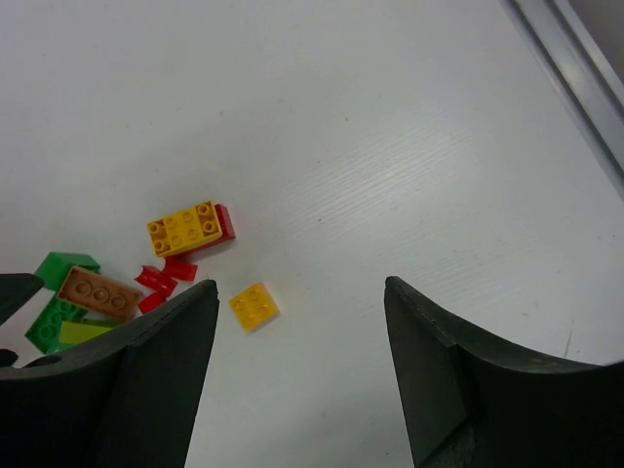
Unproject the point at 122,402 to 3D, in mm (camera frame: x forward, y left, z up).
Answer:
(76, 38, -33)

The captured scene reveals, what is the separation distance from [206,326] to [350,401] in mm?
241

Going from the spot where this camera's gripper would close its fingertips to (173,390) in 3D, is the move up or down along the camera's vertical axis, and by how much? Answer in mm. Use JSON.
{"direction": "down", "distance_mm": 22}

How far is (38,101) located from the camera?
0.414 meters

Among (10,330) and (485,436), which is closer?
(485,436)

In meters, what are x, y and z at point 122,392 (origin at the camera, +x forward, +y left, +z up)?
(0.076, 0.038, -0.031)

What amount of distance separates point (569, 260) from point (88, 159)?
1.540ft

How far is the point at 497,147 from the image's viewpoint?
34.2 cm

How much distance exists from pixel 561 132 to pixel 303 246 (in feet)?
0.819

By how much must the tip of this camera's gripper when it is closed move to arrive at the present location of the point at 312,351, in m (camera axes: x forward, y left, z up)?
(0.195, -0.004, -0.083)

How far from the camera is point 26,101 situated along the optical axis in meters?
0.416

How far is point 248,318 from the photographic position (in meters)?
0.337

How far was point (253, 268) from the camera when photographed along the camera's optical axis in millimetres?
361

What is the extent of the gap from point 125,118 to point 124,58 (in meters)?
0.068

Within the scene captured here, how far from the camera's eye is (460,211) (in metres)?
0.341

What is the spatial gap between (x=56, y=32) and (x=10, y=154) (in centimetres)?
14.4

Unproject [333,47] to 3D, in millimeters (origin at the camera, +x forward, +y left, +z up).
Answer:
(375, -20, 185)

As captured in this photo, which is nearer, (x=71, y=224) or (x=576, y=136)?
(x=576, y=136)

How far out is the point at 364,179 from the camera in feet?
1.167

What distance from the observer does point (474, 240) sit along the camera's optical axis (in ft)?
1.102

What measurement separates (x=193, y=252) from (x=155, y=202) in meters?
0.066

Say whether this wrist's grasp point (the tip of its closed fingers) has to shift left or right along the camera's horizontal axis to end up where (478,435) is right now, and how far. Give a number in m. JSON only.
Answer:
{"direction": "right", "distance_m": 0.034}

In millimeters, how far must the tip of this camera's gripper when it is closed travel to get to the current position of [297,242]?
209

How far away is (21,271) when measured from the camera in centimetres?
39.3

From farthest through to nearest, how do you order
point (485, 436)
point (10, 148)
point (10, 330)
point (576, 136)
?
point (10, 148), point (10, 330), point (576, 136), point (485, 436)

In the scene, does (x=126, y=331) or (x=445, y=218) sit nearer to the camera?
(x=126, y=331)

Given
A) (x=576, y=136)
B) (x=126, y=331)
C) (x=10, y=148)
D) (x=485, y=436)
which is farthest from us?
(x=10, y=148)
